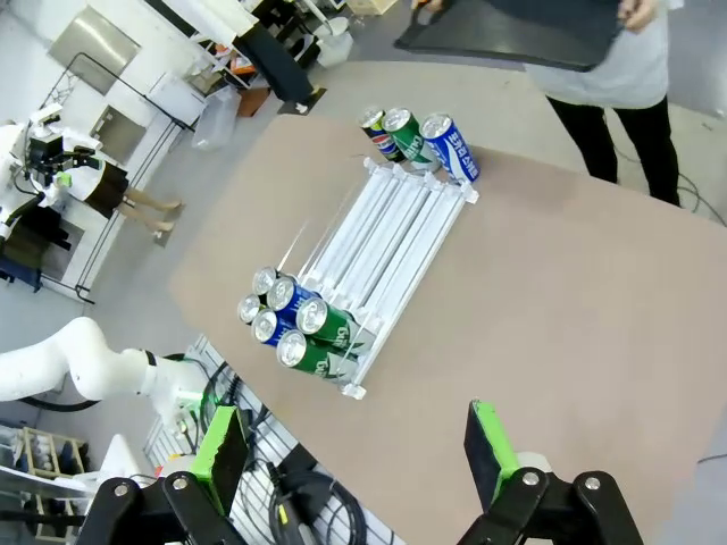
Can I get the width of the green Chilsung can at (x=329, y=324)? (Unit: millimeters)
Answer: Approximately 51 mm.
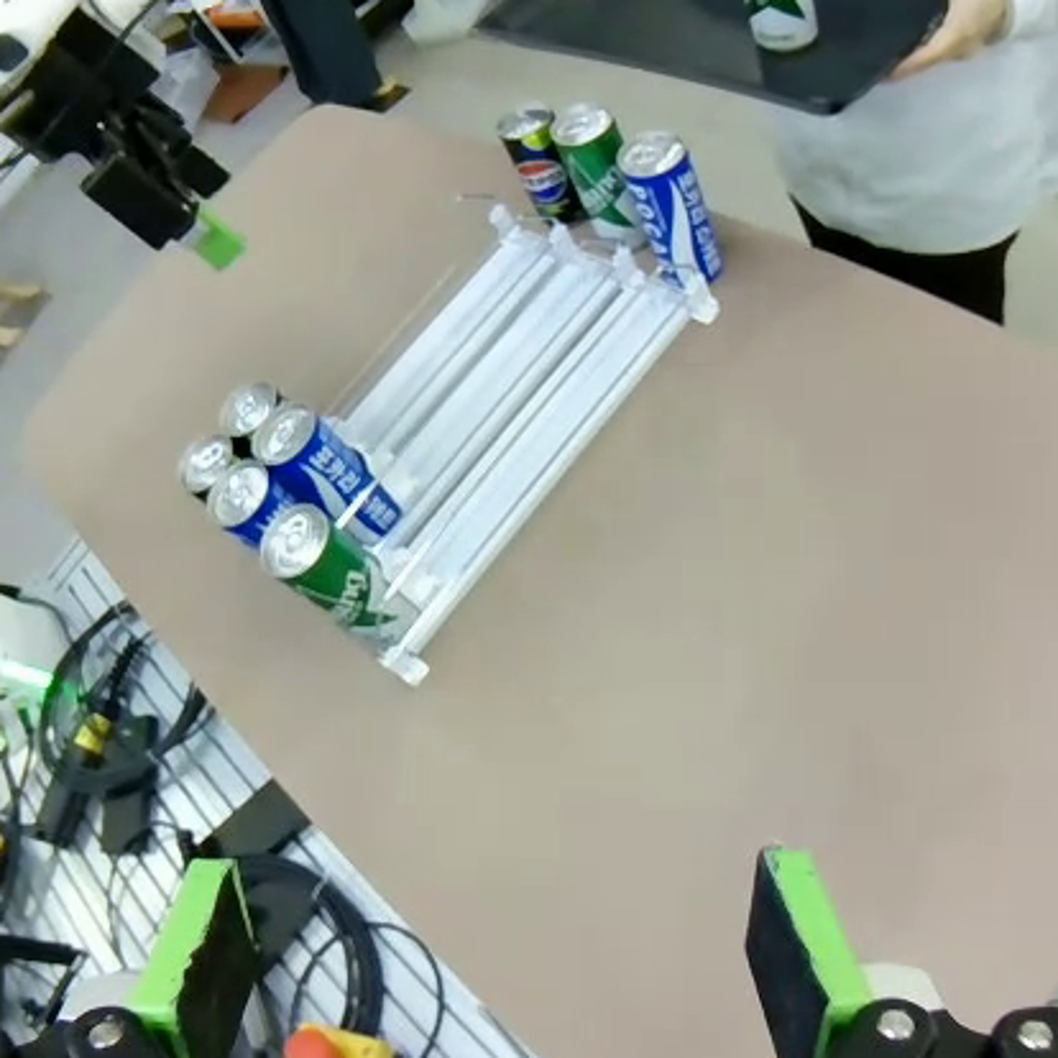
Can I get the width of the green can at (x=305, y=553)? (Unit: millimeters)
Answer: Approximately 47 mm.
